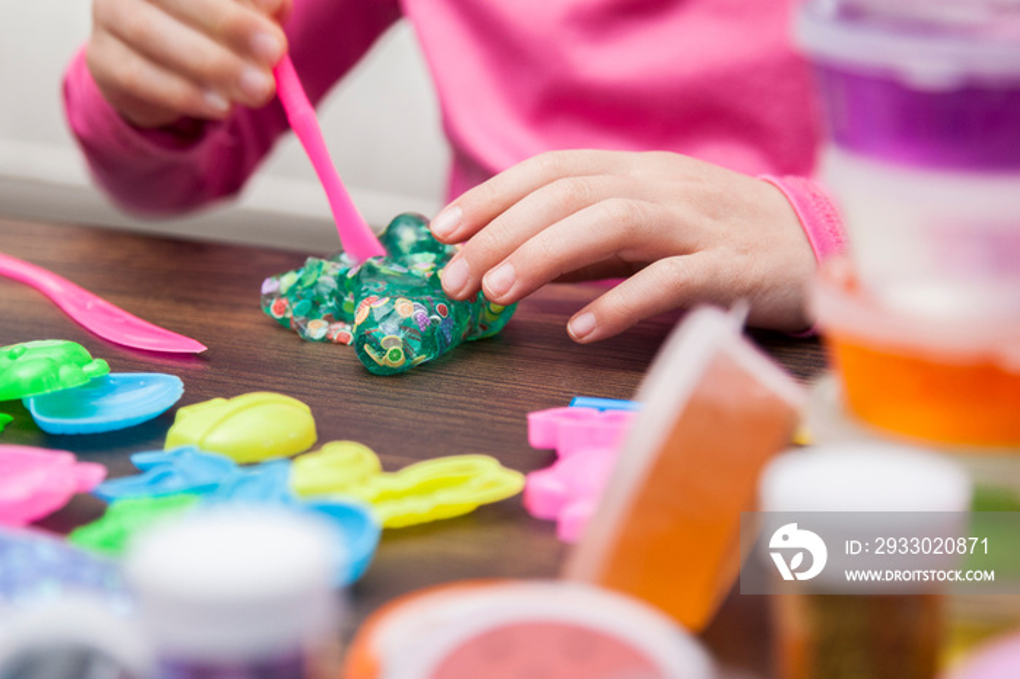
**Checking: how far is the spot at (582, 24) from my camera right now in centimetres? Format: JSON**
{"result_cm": 63.9}

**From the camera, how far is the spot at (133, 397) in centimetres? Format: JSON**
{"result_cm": 41.9}

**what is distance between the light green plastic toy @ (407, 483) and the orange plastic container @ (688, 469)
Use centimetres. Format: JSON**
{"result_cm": 8.0}

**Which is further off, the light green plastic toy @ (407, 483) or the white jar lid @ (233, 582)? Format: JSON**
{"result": "light green plastic toy"}

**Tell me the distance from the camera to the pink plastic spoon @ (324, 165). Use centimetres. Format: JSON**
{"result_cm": 51.0}

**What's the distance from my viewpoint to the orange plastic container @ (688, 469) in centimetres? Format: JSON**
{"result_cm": 31.3}

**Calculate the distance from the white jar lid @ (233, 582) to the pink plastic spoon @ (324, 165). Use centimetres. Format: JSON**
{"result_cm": 26.5}

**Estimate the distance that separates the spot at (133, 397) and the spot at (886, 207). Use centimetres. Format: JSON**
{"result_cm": 21.0}

